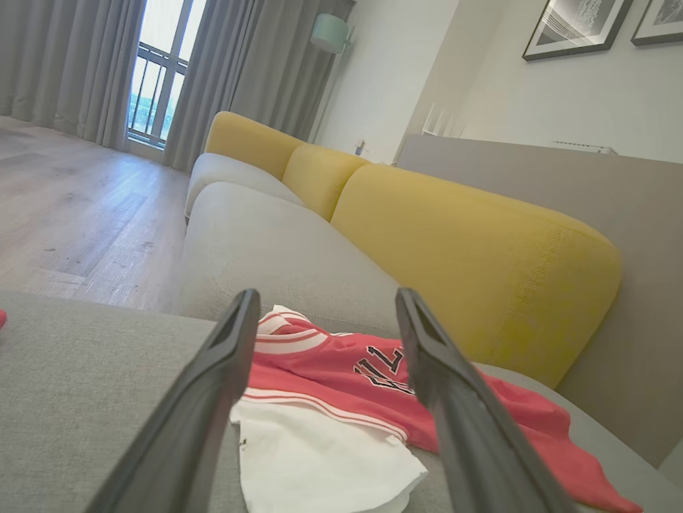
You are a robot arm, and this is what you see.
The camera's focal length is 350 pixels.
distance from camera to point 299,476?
0.22 m

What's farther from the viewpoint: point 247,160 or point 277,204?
Point 247,160

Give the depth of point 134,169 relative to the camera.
2.63 m

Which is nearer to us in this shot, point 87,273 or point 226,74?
Point 87,273

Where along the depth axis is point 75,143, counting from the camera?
2.63 m

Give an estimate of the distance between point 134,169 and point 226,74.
1.26 m

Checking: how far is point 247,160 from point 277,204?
1.50 m

